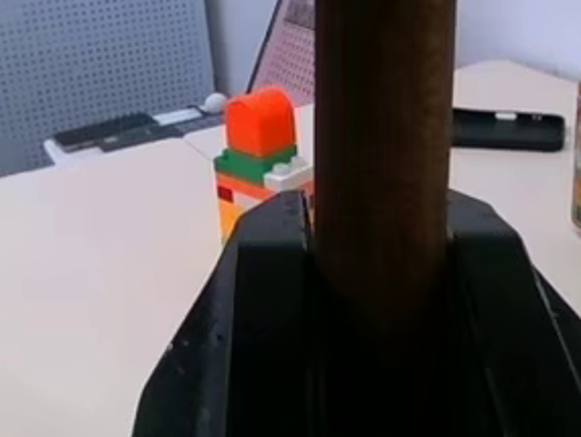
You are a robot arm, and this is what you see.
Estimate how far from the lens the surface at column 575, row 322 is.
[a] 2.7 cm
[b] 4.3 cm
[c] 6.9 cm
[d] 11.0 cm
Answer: c
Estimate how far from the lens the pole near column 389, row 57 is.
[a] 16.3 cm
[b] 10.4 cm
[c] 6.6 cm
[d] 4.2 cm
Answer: c
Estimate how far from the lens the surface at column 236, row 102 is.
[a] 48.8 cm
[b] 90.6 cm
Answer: a
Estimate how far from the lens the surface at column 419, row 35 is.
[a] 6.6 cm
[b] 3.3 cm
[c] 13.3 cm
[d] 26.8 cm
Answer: a
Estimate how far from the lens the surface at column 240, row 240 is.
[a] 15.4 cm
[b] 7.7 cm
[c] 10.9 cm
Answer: b
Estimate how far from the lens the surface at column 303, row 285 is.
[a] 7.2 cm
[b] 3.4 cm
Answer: a
